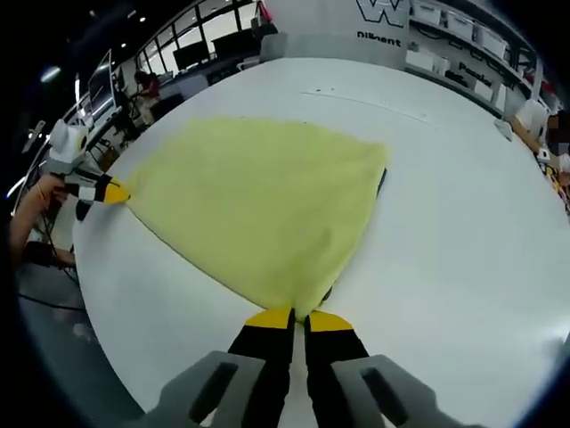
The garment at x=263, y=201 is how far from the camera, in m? 0.167 meters.
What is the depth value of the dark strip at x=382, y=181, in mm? 173 millimeters.
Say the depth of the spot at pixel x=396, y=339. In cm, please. 10.0 centimeters.
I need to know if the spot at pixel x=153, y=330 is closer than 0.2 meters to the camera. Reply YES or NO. YES.
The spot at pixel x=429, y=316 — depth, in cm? 10.4 centimeters.
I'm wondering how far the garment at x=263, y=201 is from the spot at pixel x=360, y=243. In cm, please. 9.2 centimeters.
